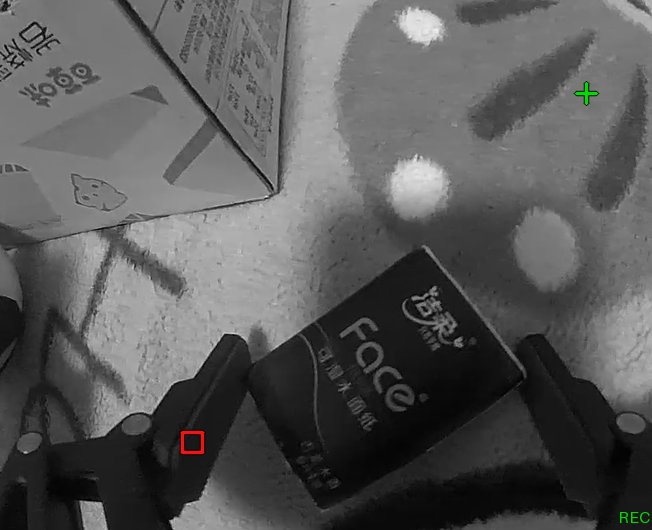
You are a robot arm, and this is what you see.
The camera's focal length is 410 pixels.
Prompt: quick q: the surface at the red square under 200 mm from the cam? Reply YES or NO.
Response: YES

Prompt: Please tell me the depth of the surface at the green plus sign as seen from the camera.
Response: approximately 125 mm

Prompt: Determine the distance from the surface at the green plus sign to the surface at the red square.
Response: approximately 171 mm

